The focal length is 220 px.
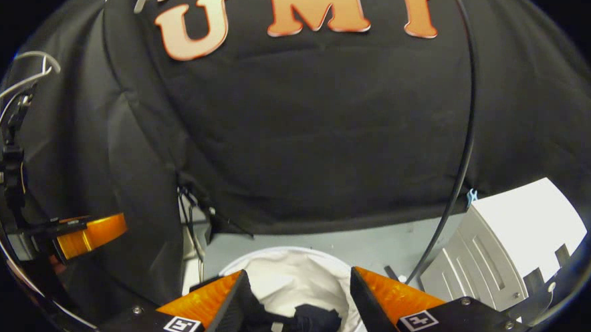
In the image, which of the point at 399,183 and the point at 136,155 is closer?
the point at 136,155

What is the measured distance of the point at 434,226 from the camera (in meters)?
1.109

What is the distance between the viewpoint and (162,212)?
94.2 cm

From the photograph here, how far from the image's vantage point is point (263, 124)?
87.6 centimetres

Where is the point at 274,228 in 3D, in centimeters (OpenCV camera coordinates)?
(-13.2, 44.3, 128.7)

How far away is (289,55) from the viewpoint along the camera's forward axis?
2.281 feet

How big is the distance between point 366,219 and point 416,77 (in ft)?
3.100

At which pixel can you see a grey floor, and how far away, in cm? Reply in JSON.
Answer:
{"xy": [332, 242], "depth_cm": 119.4}

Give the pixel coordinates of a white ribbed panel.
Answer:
(493, 249)

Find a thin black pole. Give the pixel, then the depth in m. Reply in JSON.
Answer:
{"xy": [471, 129], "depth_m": 0.317}

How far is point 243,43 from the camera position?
0.656 meters

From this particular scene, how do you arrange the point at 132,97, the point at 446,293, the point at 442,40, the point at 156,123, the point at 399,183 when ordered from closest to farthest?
the point at 446,293
the point at 442,40
the point at 132,97
the point at 156,123
the point at 399,183

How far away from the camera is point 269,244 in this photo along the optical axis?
1.254m

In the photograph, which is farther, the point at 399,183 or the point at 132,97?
the point at 399,183

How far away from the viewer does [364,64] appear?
0.709 meters

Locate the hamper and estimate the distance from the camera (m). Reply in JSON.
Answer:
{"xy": [292, 269], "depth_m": 0.618}

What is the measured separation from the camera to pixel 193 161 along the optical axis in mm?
1018

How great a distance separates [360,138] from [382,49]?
44.9 centimetres

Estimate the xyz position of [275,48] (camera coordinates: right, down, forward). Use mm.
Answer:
(-71, -493, 676)

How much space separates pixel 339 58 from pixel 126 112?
940 millimetres

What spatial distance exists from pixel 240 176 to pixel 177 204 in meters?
0.419
